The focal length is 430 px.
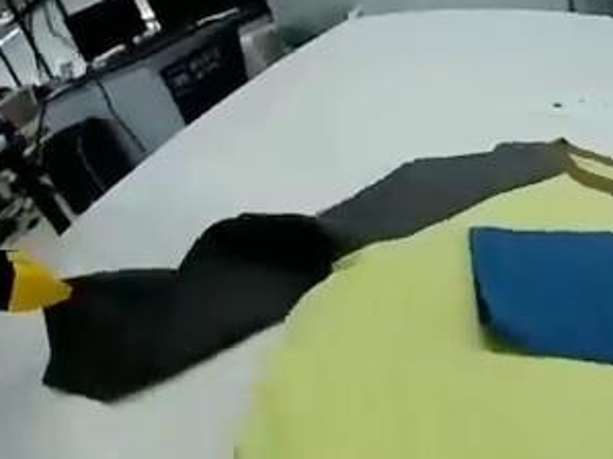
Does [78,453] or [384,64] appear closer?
[78,453]

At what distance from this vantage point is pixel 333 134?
17.17 inches

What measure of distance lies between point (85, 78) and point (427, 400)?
263.3 cm

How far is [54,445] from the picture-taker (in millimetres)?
205

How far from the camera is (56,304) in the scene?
9.44 inches

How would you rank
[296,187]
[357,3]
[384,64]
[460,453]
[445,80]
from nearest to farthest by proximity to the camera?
[460,453] < [296,187] < [445,80] < [384,64] < [357,3]

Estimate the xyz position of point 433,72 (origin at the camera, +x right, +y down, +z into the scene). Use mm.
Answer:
(168, -207, 523)

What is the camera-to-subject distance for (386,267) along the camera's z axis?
24.5 centimetres

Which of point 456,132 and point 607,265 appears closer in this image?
point 607,265

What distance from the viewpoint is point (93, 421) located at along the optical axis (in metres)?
0.215

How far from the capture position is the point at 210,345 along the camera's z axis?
238 mm

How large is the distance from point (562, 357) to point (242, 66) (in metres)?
2.381

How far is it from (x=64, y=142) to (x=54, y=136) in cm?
16.4

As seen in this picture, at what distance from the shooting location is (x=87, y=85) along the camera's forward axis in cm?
208.3

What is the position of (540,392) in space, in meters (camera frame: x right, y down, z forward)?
(0.105, 0.065, 0.160)

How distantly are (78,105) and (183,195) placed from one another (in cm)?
225.4

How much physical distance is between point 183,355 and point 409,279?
13.6cm

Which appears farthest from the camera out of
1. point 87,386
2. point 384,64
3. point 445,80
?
point 384,64

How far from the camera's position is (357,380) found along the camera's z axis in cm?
19.3

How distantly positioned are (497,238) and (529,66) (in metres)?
0.374

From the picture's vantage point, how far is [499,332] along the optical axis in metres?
0.191

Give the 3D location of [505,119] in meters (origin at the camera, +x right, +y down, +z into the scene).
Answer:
(0.191, -0.110, 0.375)

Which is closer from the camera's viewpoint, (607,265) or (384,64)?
(607,265)
